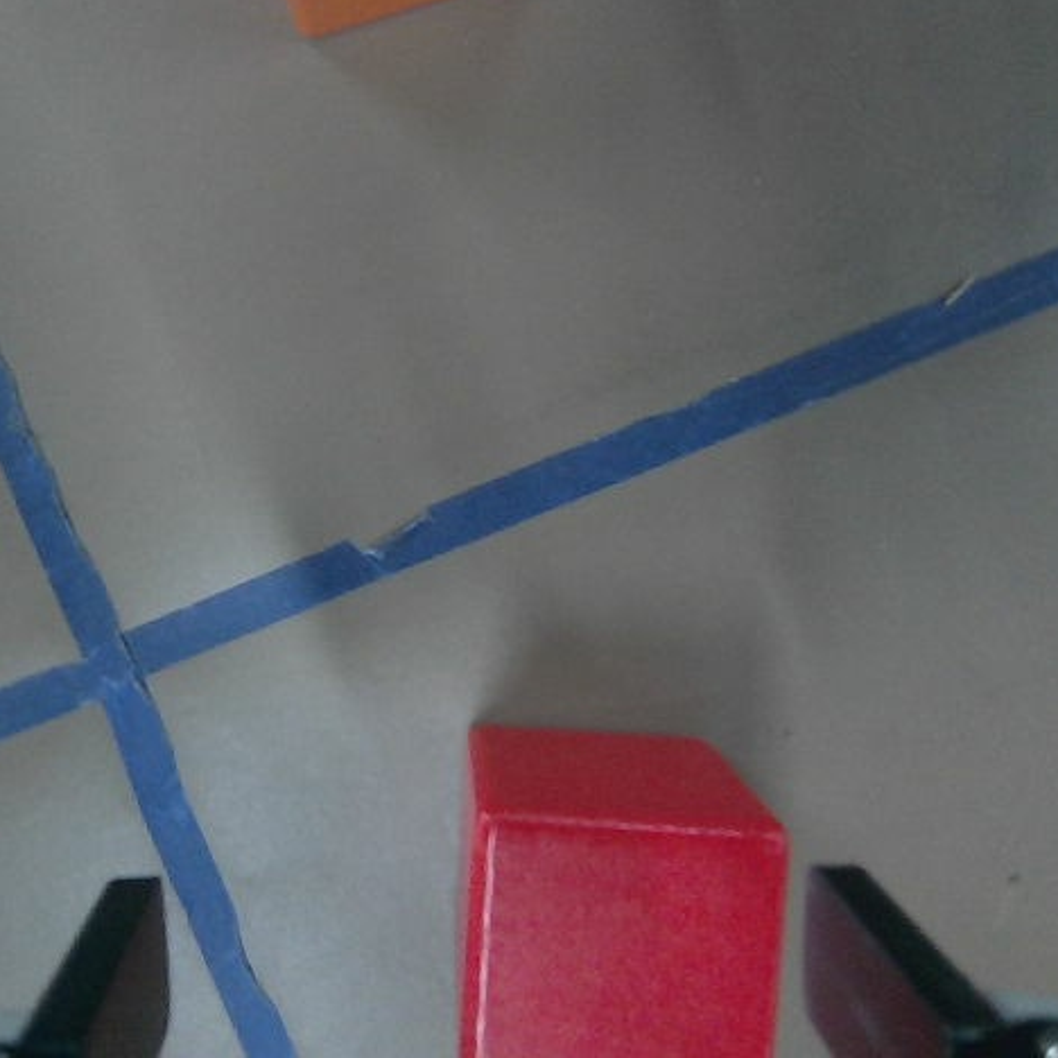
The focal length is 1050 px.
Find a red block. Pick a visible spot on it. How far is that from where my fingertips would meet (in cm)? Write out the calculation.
Where the fingertips would meet: pixel (477, 894), depth: about 16.0 cm
Red block: pixel (629, 864), depth: about 16.6 cm
Forward = object depth - fingertip depth = 16.6 - 16.0 = 0.6 cm
Right of the fingertips: about 2.4 cm
Down from the fingertips: about -0.3 cm
Distance = sqrt(forward^2 + right^2 + down^2) = sqrt(0.6^2 + 2.4^2 + (-0.3)^2) = 2.5 cm
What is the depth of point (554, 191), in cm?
20.2
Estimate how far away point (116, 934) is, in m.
0.13
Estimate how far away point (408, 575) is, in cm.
20.9
